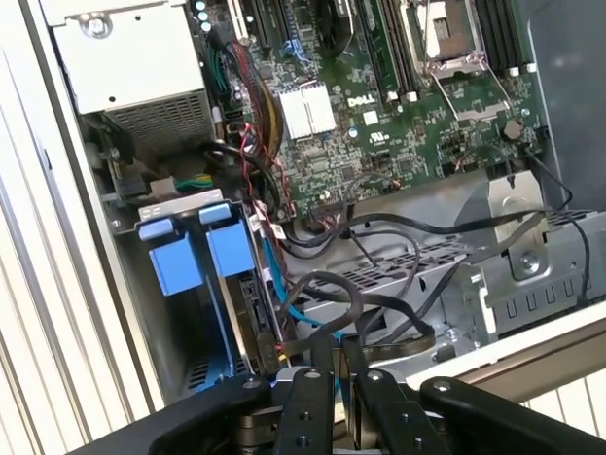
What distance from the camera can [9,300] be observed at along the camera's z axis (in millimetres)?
324

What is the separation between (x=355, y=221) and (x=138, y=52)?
225 millimetres

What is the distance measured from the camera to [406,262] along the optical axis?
348mm

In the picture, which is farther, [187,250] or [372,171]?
[372,171]

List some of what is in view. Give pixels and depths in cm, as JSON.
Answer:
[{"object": "grey perforated cage", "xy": [410, 268], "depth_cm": 32.1}, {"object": "disk", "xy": [254, 321], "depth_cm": 21.9}]

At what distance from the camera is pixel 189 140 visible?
300mm

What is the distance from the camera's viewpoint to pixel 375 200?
38.3 cm

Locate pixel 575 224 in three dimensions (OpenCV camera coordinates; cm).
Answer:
(23.4, -0.3, 32.6)

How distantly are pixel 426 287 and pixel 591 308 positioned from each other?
0.345 ft

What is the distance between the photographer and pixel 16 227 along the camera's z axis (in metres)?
0.33

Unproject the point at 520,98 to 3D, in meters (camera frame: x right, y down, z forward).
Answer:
(0.230, -0.136, 0.405)

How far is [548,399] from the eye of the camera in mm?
442

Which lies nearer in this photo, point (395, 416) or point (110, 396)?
point (395, 416)

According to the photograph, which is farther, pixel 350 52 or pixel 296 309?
pixel 350 52

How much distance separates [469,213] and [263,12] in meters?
0.26

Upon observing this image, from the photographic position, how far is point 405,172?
1.244 feet

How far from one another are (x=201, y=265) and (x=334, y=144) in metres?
0.20

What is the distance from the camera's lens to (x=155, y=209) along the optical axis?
20.4cm
